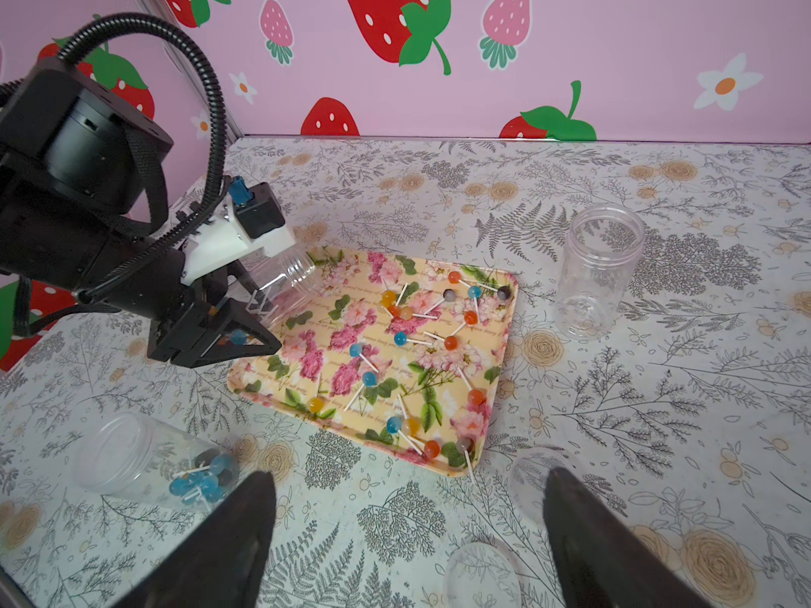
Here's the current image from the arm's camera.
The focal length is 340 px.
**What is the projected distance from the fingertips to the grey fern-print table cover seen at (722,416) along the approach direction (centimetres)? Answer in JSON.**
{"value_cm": 14.8}

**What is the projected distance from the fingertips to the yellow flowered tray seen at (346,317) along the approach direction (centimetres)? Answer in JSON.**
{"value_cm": 30.1}

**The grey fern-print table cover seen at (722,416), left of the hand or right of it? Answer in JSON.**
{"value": "right"}

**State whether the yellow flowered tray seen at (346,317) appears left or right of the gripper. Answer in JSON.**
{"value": "left"}

